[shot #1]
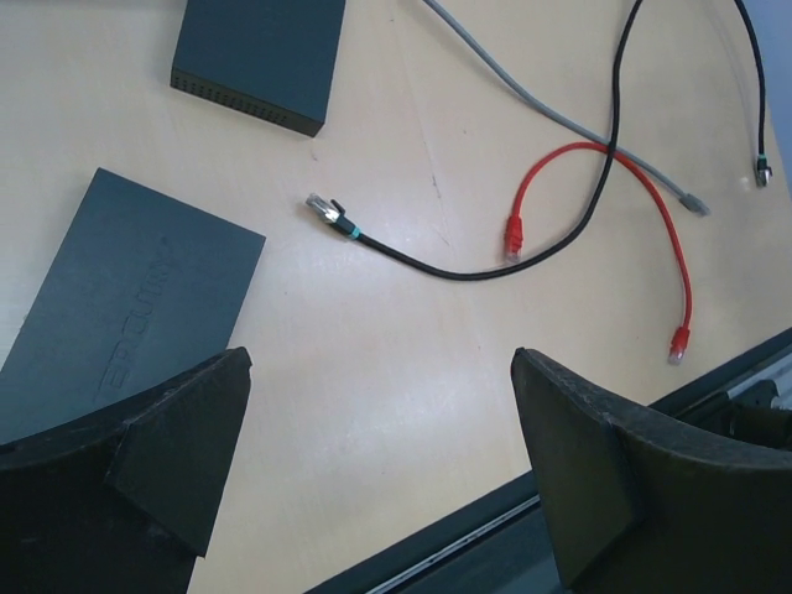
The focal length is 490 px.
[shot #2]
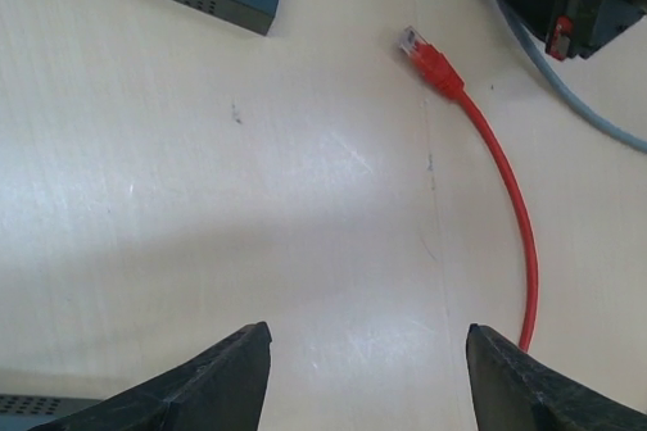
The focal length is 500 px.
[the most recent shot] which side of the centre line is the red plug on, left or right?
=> right
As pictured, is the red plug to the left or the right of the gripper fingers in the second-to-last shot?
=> right
